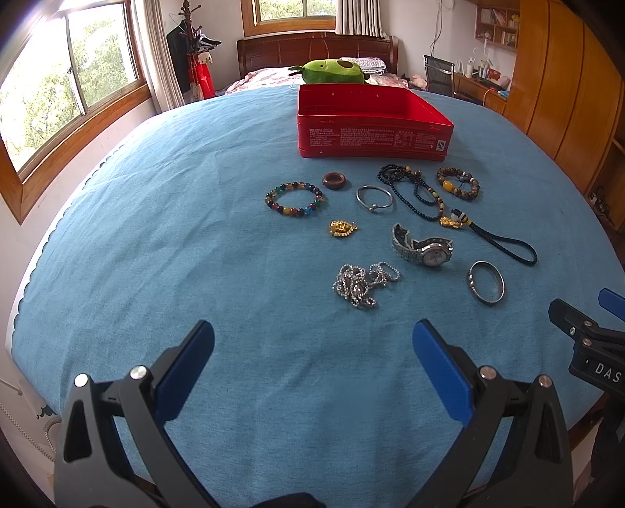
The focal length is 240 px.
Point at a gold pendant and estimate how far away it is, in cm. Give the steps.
Pixel: (343, 228)
Endpoints: (328, 228), (358, 228)
Span in the image = 358 - 328 = 30 px
Real span ~ 3.3 cm
Depth = focal length * real span / span in the image = 240 * 3.3 / 30 = 26.4 cm
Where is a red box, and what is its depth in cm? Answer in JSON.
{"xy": [373, 133], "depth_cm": 31.3}
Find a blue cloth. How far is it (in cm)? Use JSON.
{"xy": [156, 234], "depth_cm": 26.6}
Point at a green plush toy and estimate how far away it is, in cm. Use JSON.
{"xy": [332, 72], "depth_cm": 53.5}
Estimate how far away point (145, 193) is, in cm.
32.5
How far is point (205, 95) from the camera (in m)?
1.813
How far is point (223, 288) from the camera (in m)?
0.218
